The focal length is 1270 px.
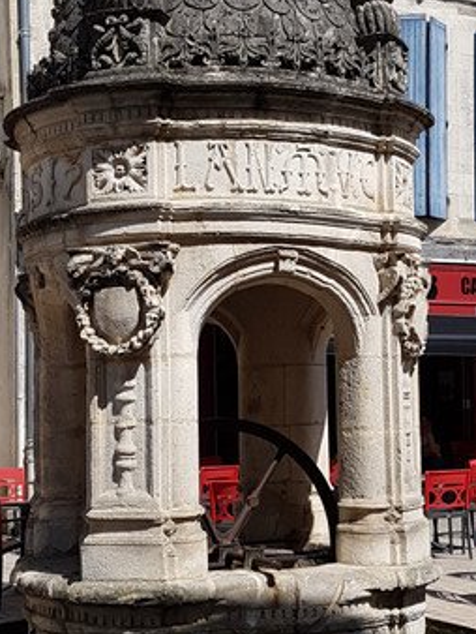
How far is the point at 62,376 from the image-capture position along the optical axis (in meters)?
7.98

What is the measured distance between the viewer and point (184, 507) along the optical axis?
22.4 feet

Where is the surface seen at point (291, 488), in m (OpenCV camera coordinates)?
(0.39, 1.25, 9.23)

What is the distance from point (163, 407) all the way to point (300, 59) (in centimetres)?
208

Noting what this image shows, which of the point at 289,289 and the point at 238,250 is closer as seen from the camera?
the point at 238,250

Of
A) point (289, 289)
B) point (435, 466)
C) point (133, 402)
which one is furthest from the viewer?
point (435, 466)

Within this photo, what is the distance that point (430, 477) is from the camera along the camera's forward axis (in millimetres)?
13229

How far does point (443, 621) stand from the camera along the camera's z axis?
9477mm

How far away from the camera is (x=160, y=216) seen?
6.81m

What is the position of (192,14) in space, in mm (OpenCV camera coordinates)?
(-254, -1690, 7142)

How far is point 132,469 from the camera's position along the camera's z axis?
682cm

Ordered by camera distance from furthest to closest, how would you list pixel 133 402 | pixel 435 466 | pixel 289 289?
1. pixel 435 466
2. pixel 289 289
3. pixel 133 402

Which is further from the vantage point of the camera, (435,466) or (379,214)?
(435,466)

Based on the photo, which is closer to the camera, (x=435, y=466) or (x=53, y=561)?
(x=53, y=561)

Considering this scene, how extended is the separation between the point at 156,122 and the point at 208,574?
2.44m

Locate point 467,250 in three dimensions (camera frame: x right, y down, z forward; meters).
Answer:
(3.45, -1.00, 18.98)

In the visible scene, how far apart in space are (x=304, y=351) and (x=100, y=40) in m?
3.02

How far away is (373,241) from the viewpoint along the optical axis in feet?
24.0

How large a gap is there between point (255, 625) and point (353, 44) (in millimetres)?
3389

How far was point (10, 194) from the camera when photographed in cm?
1612

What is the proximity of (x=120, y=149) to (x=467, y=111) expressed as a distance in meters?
13.0

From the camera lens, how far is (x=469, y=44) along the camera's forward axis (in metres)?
19.3

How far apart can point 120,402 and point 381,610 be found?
6.12 feet
